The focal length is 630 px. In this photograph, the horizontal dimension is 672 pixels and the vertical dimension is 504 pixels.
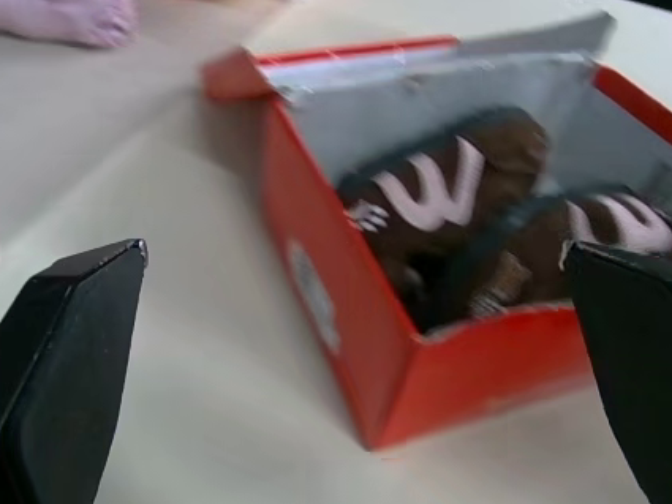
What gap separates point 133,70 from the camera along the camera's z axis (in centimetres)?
39.7

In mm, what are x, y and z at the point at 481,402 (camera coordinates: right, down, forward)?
(54, 56, 239)

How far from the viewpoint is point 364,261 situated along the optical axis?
0.660 ft

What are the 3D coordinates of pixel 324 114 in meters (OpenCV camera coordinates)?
(-0.005, -0.061, 0.273)

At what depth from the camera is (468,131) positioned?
283 millimetres

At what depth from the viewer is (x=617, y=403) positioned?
0.091 metres

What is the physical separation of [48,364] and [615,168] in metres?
0.321

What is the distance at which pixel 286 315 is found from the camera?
10.94 inches

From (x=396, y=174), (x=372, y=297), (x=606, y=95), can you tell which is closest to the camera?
(x=372, y=297)

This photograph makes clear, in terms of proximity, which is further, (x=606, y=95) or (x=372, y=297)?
(x=606, y=95)

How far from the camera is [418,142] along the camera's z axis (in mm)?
285

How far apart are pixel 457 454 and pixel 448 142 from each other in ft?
0.426

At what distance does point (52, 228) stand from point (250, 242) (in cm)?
9.5

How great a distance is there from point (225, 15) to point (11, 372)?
0.450 meters

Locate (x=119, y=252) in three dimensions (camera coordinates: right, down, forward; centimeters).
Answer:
(-3.2, 0.0, 9.1)

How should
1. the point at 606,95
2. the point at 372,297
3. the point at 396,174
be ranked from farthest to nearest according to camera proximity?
the point at 606,95
the point at 396,174
the point at 372,297

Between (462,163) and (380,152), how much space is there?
4.4 centimetres

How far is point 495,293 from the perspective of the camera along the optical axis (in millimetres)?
223

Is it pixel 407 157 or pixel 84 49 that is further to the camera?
pixel 84 49

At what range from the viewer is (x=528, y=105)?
1.060 feet

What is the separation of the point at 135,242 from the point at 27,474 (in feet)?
0.150

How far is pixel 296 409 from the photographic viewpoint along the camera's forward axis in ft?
0.825

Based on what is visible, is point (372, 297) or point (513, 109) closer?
point (372, 297)
